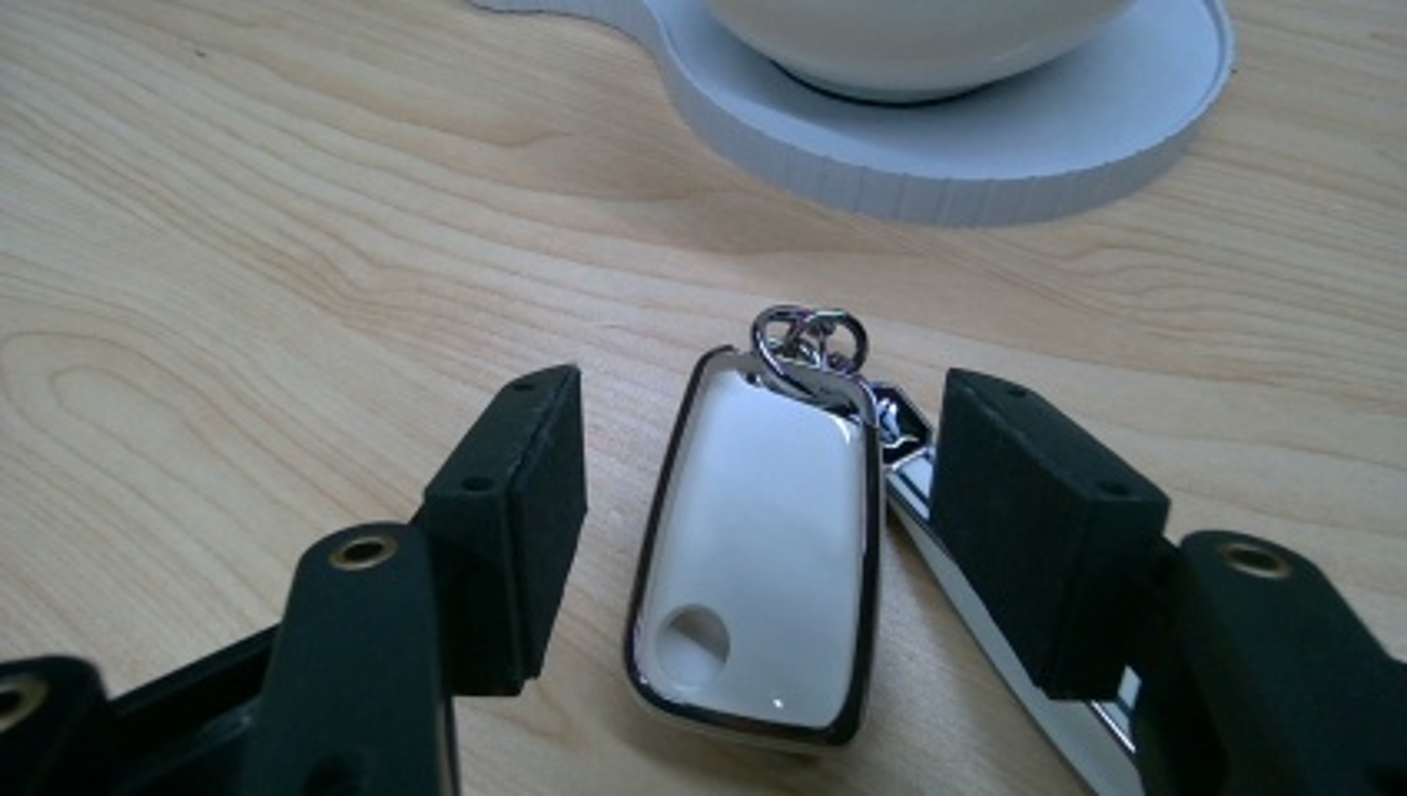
When you look at this photo, can you tell me which of the two, the tag located at [748, 625] or the bowl located at [881, 51], is positioned farther away from the camera that took it?
Answer: the bowl
With the gripper opened to 0.76 inches, will the tag located at [748, 625] fit between the fingers? Write 1 for yes and 0 for no.
Answer: 0
how far the bowl located at [881, 51] from the tag located at [748, 625]
No need to be exact. Don't use digits.
Answer: five inches
